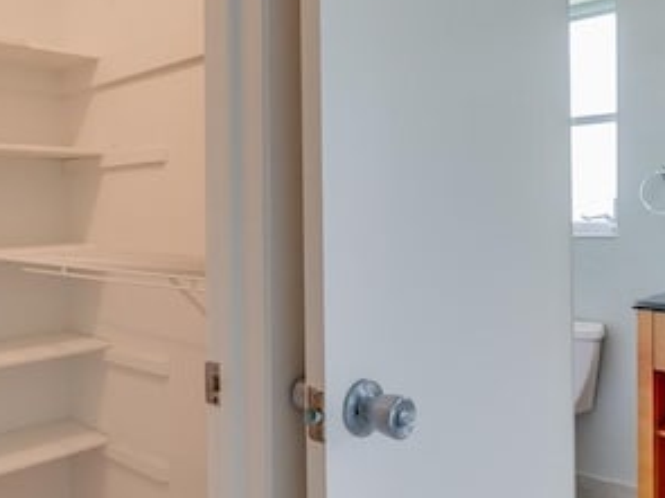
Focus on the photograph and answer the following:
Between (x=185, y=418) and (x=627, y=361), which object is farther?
(x=627, y=361)

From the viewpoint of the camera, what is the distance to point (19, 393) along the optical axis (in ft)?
8.12

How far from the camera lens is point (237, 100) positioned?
861 mm

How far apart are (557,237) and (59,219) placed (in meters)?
1.97

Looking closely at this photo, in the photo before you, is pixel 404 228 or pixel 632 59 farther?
pixel 632 59

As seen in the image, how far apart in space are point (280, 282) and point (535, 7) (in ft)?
2.23

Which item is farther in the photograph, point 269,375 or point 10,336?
point 10,336

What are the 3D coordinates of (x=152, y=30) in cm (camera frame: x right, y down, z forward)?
(-58, -70, 215)

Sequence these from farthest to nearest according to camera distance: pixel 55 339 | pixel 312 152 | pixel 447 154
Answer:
pixel 55 339
pixel 447 154
pixel 312 152

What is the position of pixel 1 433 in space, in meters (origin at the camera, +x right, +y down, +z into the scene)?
(-1.18, 0.66, 2.42)

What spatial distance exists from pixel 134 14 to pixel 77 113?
0.49m

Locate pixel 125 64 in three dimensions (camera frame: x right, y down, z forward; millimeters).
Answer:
(-693, -617, 2230)

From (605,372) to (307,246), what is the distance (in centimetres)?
233

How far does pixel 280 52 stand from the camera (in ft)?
2.80

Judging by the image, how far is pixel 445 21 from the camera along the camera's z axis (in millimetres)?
955

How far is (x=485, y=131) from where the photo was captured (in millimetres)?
1042

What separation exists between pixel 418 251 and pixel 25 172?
2032 millimetres

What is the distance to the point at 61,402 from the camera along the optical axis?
258cm

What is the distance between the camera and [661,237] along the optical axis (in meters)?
2.64

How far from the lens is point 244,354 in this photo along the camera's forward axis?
870mm

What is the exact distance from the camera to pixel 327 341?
781mm

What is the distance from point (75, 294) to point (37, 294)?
14 centimetres

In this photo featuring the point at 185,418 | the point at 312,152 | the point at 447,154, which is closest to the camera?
the point at 312,152
